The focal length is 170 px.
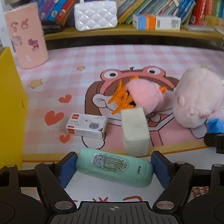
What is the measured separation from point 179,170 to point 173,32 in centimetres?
48.1

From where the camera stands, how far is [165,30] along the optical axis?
46.1 cm

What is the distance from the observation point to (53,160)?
213 mm

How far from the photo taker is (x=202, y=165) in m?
0.20

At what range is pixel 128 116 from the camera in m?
0.21

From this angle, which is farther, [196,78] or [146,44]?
[146,44]

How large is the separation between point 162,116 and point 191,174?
18.6 centimetres

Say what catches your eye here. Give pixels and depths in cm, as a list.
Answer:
- small white-and-red box [87, 125]: 23.4 cm
- mint green case [109, 163]: 13.3 cm
- pink cup [26, 36]: 33.8 cm
- white quilted purse [95, 14]: 42.7 cm

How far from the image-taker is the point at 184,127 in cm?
24.5

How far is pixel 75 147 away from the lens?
22.7cm

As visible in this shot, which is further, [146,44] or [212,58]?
[146,44]

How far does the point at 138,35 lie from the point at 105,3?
14.3cm

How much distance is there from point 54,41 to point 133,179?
491 mm

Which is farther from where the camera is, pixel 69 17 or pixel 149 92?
pixel 69 17

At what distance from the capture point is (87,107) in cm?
28.3

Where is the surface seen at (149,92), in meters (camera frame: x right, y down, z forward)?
(0.050, -0.026, 0.231)

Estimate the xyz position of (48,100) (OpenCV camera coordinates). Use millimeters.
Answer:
(-115, -20, 299)

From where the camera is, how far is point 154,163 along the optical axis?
133 mm
